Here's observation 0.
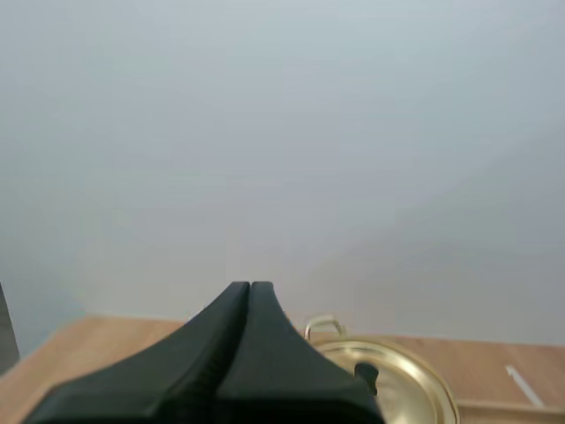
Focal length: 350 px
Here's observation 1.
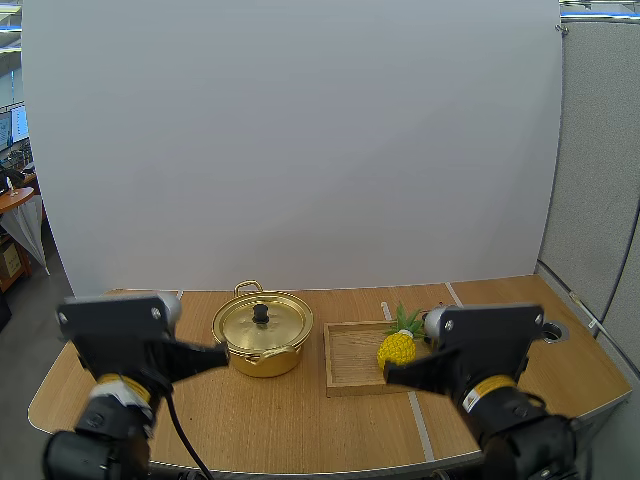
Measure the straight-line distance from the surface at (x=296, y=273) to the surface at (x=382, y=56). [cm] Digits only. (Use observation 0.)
32.1

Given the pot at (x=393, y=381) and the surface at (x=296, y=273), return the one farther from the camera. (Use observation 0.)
surface at (x=296, y=273)

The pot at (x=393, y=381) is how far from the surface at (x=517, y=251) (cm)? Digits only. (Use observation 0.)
29.2

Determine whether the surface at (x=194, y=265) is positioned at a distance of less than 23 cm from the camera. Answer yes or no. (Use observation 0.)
no

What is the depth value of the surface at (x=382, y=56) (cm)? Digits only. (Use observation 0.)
42.7

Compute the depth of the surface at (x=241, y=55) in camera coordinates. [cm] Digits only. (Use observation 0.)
43.3

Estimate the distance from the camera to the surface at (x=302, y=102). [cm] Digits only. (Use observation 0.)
44.7

